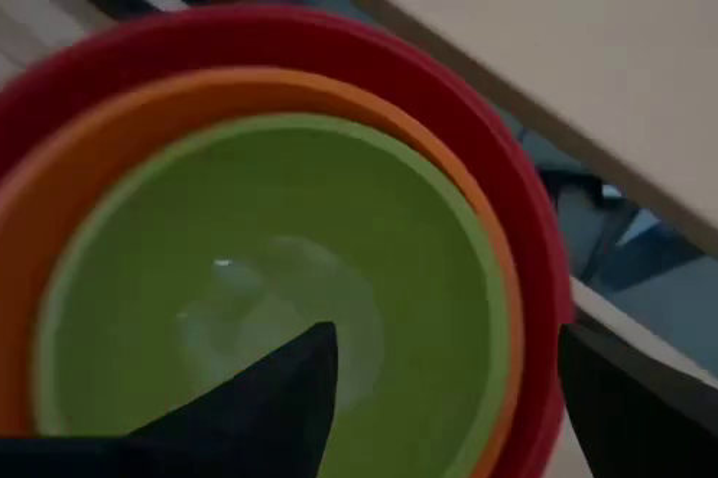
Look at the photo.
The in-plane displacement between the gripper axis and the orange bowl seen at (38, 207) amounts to 16.5cm to the left and 0.8cm up.
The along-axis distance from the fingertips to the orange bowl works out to 9.8cm.
